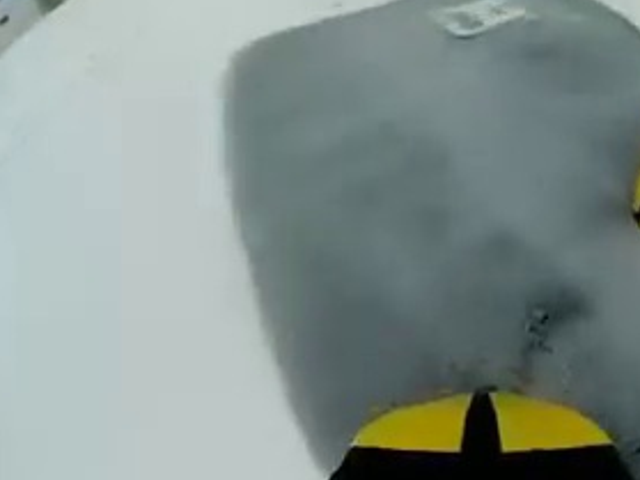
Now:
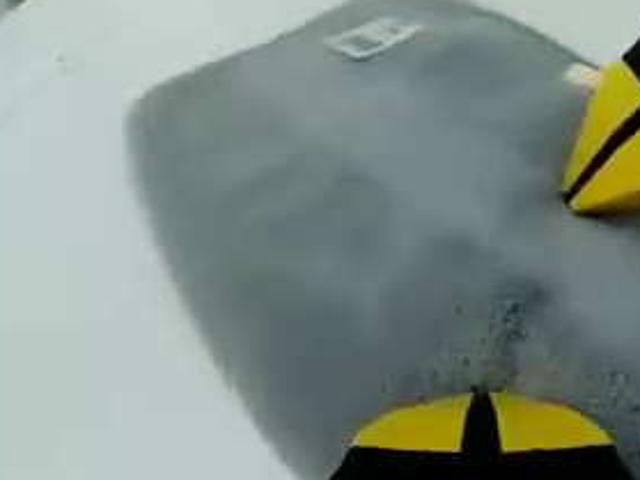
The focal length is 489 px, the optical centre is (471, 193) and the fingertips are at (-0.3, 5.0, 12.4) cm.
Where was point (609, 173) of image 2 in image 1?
out of view
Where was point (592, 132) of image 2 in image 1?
out of view
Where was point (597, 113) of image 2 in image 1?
out of view
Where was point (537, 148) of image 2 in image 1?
[615, 148]
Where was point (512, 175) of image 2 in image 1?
[587, 182]
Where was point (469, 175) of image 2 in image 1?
[545, 176]
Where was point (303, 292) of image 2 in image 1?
[362, 282]
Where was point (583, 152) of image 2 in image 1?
out of view
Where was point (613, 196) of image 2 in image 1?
out of view
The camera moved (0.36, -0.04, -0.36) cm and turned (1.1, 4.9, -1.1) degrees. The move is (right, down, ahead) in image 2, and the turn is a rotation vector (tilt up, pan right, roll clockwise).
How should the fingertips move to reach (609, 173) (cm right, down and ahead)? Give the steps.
Match in image 1: out of view, so can't triangulate
Estimated depth ≈ 15.0 cm
Right of the camera ≈ 4.4 cm
Down from the camera ≈ -0.6 cm
Offset = (right, down, depth) - fingertips = (4.4, -0.6, 15.0) - (-0.3, 5.0, 12.4) = (4.7, -5.6, 2.6) cm
Between the fingers? no
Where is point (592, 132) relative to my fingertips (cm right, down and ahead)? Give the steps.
Match in image 1: out of view, so can't triangulate
Estimated depth ≈ 15.8 cm
Right of the camera ≈ 4.1 cm
Down from the camera ≈ -2.0 cm
Offset = (right, down, depth) - fingertips = (4.1, -2.0, 15.8) - (-0.3, 5.0, 12.4) = (4.4, -7.0, 3.4) cm
Between the fingers? no
